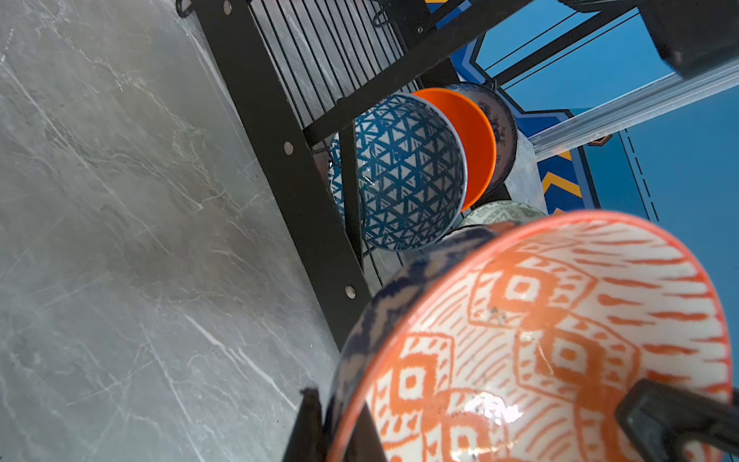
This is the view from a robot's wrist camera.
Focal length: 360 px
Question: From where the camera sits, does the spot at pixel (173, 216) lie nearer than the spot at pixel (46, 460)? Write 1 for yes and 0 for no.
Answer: 0

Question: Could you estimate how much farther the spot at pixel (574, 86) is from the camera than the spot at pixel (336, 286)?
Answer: 0.475 m

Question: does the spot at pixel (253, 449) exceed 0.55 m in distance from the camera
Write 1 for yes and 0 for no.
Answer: 0

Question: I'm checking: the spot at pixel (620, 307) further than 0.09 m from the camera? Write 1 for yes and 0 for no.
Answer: 1

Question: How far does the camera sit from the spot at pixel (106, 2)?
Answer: 0.217 m

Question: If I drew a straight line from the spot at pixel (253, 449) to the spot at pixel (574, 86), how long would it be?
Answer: 0.775 m

